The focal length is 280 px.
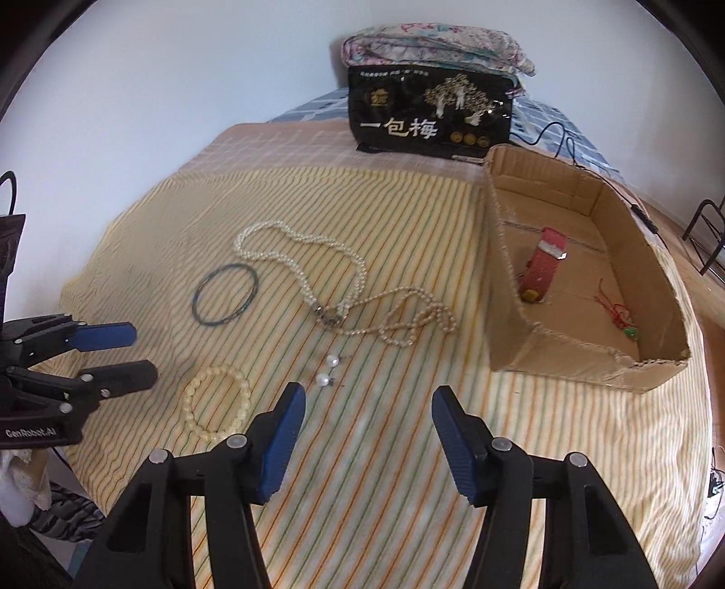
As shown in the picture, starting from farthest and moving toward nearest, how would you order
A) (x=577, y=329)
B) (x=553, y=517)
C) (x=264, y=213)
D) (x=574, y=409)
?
(x=264, y=213) → (x=577, y=329) → (x=574, y=409) → (x=553, y=517)

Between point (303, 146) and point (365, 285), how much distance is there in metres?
0.354

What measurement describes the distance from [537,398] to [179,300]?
1.053ft

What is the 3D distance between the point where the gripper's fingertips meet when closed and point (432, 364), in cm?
6.8

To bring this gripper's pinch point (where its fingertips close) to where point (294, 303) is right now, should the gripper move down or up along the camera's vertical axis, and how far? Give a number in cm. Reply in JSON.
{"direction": "up", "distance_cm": 4.7}

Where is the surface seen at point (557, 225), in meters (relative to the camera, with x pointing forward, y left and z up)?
(0.251, -0.219, 0.103)

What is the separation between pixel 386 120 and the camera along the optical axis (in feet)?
1.084

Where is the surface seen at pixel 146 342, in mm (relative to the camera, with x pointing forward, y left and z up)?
(209, 213, -26)

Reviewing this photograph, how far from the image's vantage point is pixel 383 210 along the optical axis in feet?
0.924

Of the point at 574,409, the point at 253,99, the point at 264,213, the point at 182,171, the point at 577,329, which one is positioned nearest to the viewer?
the point at 574,409

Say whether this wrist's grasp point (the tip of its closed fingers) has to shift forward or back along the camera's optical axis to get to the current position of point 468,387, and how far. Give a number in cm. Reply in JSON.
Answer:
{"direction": "forward", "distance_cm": 4.1}

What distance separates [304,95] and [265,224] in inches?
32.93

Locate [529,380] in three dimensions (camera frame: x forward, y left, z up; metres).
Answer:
(0.168, -0.115, -0.045)

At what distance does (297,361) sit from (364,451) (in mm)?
77

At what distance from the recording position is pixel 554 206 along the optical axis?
0.900ft

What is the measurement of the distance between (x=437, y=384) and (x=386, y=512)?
0.088m

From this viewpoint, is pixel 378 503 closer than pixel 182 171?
Yes

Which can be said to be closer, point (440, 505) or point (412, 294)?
point (440, 505)

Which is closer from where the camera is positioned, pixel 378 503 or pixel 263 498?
pixel 263 498

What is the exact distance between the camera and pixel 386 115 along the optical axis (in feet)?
1.069

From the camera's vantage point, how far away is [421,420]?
6.37 inches

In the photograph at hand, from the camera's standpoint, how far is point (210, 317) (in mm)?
219

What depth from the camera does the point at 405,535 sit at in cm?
12.2

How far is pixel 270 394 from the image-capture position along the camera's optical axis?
0.583 feet

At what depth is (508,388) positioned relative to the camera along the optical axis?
166mm

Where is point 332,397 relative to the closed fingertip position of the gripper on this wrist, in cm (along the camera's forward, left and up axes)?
(4.6, 2.2, -1.6)

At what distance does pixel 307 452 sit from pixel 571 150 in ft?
2.708
